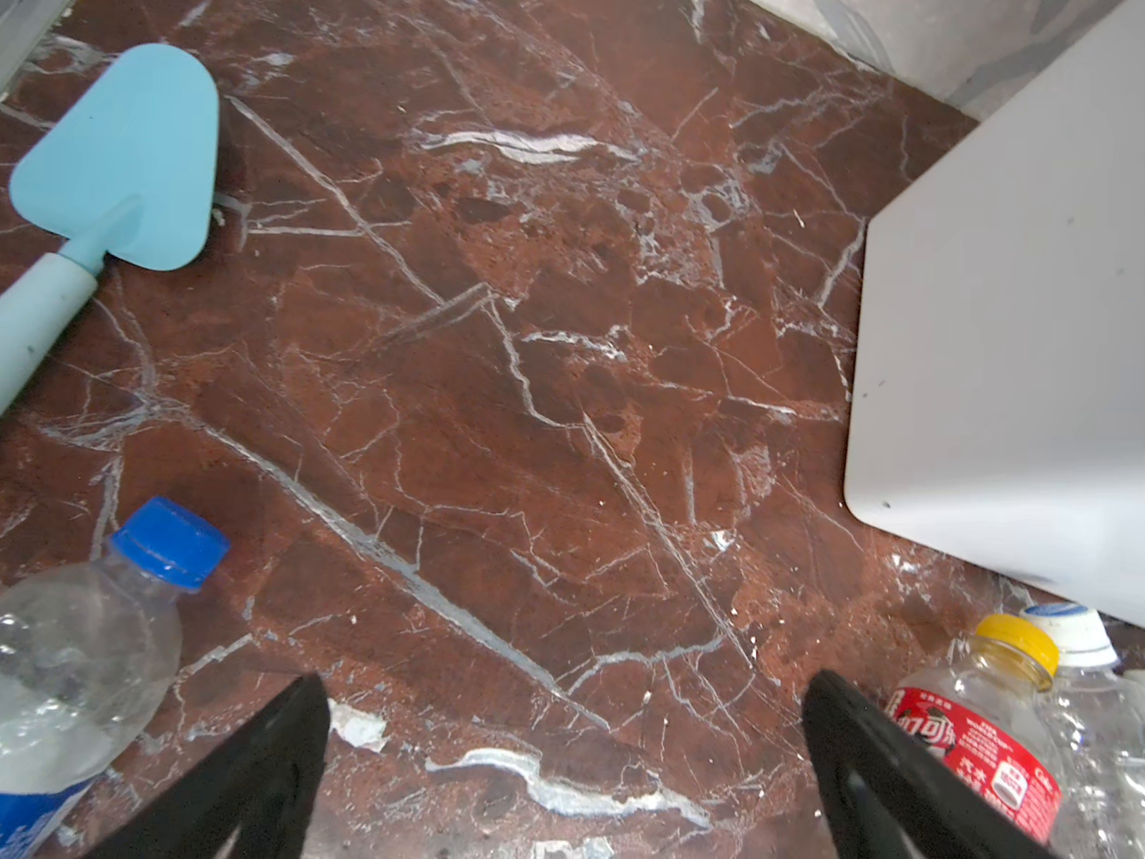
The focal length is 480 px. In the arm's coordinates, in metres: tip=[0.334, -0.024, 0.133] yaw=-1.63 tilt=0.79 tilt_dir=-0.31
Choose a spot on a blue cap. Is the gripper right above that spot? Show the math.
Blue cap: at (172, 543)
Spot straight below the gripper: (494, 639)
Offset right in the image ≈ -0.111 m
Offset up in the image ≈ 0.034 m
Image right, in the arm's axes = (cos(yaw), sin(yaw)) = (cos(-1.63), sin(-1.63)) = (-0.059, -0.998)
Image up, in the arm's axes = (-sin(yaw), cos(yaw)) = (0.998, -0.059)
Move = offset right × image right + offset up × image up = -0.111 × (-0.059, -0.998) + 0.034 × (0.998, -0.059) = (0.040, 0.109) m
Goal = tip + move = (0.334, -0.024) + (0.040, 0.109) = (0.374, 0.085) m
Length of the move = √(0.040² + 0.109²) = 0.116 m
Lined up (within 0.02 m)? 0.116 ≥ 0.02, so no
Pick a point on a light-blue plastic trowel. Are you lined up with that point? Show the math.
Light-blue plastic trowel: at (122, 163)
Spot straight below the gripper: (494, 639)
Offset right in the image ≈ -0.166 m
Offset up in the image ≈ 0.182 m
Image right, in the arm's axes = (cos(yaw), sin(yaw)) = (cos(-1.63), sin(-1.63)) = (-0.059, -0.998)
Image up, in the arm's axes = (-sin(yaw), cos(yaw)) = (0.998, -0.059)
Move = offset right × image right + offset up × image up = -0.166 × (-0.059, -0.998) + 0.182 × (0.998, -0.059) = (0.191, 0.155) m
Goal = tip + move = (0.334, -0.024) + (0.191, 0.155) = (0.525, 0.131) m
Length of the move = √(0.191² + 0.155²) = 0.246 m
Lined up (within 0.02 m)? 0.246 ≥ 0.02, so no
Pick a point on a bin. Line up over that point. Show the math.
Bin: at (1073, 373)
Spot straight below the gripper: (494, 639)
Offset right in the image ≈ 0.190 m
Offset up in the image ≈ 0.087 m
Image right, in the arm's axes = (cos(yaw), sin(yaw)) = (cos(-1.63), sin(-1.63)) = (-0.059, -0.998)
Image up, in the arm's axes = (-sin(yaw), cos(yaw)) = (0.998, -0.059)
Move = offset right × image right + offset up × image up = 0.190 × (-0.059, -0.998) + 0.087 × (0.998, -0.059) = (0.076, -0.195) m
Goal = tip + move = (0.334, -0.024) + (0.076, -0.195) = (0.410, -0.219) m
Length of the move = √(0.076² + (-0.195)²) = 0.209 m
Lined up before the move (within 0.02 m)? 0.209 ≥ 0.02, so no
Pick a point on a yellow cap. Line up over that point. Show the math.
Yellow cap: at (1022, 640)
Spot straight below the gripper: (494, 639)
Offset right in the image ≈ 0.243 m
Offset up in the image ≈ -0.004 m
Image right, in the arm's axes = (cos(yaw), sin(yaw)) = (cos(-1.63), sin(-1.63)) = (-0.059, -0.998)
Image up, in the arm's axes = (-sin(yaw), cos(yaw)) = (0.998, -0.059)
Move = offset right × image right + offset up × image up = 0.243 × (-0.059, -0.998) + (-0.004) × (0.998, -0.059) = (-0.018, -0.242) m
Goal = tip + move = (0.334, -0.024) + (-0.018, -0.242) = (0.316, -0.266) m
Length of the move = √((-0.018)² + (-0.242)²) = 0.243 m
Lined up before the move (within 0.02 m)? 0.243 ≥ 0.02, so no
